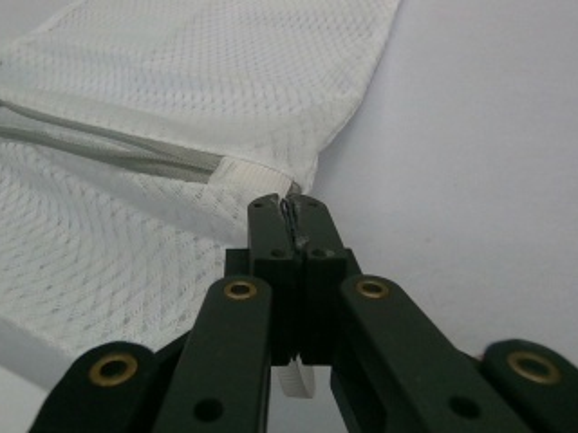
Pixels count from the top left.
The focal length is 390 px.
Distance of the zipper at pixel (85, 147) from the lens? Give it in meters. Use a full sentence. Answer 'n/a' if you can't see it.
The distance from the camera to the zipper at pixel (85, 147) is 0.204 m.
Report the depth value at the spot at pixel (4, 239). Give it in meters. Use a full sentence.
The spot at pixel (4, 239) is at a depth of 0.178 m.
